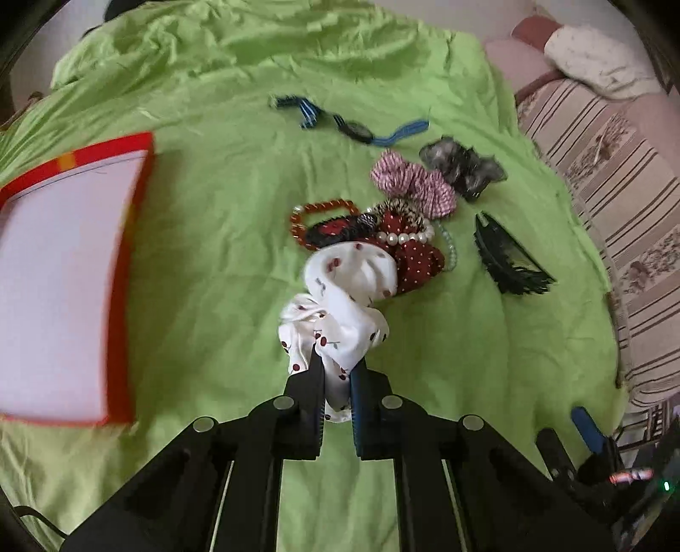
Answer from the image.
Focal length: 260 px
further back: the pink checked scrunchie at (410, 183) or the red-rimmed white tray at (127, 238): The pink checked scrunchie
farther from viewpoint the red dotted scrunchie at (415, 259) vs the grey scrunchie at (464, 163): The grey scrunchie
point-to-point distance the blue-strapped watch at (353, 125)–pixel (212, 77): 26.1 centimetres
